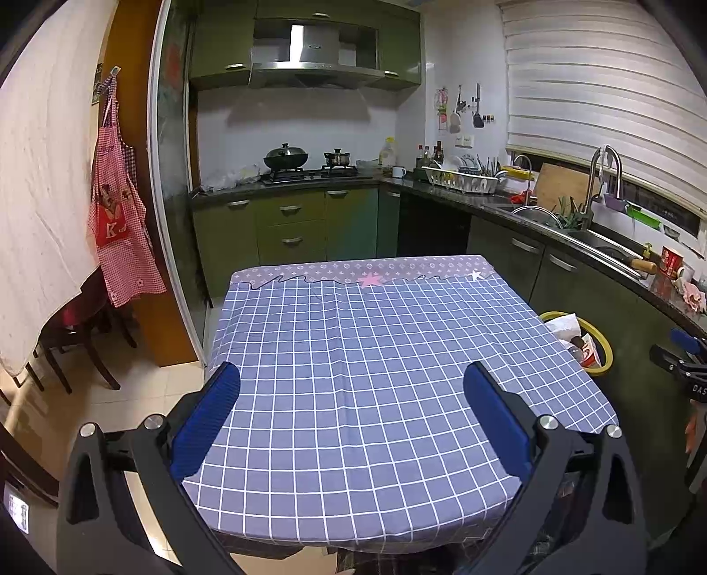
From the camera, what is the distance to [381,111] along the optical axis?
2.067 m

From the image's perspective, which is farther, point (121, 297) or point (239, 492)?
point (121, 297)

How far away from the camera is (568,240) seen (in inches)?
28.02

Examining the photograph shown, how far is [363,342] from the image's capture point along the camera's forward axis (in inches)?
16.61

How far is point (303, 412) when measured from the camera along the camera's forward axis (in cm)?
30.2

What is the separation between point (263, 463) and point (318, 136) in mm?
2276

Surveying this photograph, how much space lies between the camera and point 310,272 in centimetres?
60.0

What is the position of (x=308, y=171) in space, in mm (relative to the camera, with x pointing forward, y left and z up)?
(1911, 321, 891)

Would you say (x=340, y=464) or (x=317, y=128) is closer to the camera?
(x=340, y=464)

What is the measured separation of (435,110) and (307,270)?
1.976 meters

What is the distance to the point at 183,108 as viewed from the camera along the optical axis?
48.05 inches

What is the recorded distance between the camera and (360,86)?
1774mm

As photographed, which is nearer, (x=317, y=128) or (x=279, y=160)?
(x=279, y=160)

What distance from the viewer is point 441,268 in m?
0.639

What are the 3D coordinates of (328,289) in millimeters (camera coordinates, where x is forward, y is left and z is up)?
(566, 47, 0)

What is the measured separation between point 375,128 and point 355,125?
0.658ft

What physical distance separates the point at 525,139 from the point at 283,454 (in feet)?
6.143
